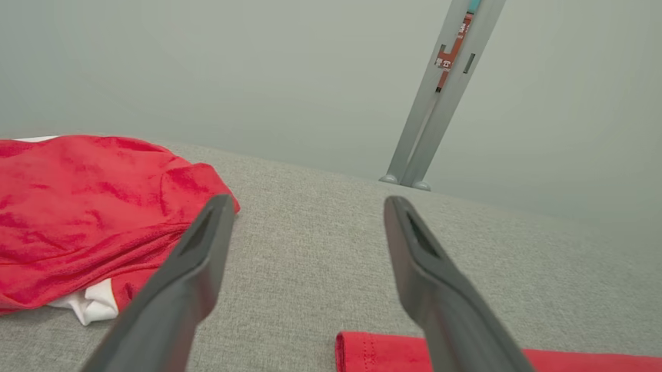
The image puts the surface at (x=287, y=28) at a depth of 62.7 centimeters.
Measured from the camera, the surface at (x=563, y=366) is 25.3 centimeters away.
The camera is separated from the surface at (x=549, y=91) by 71.3 centimeters.
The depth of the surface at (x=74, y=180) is 26.8 centimeters.
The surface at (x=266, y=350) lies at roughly 21.3 centimeters from the camera.
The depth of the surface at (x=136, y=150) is 33.2 centimeters.
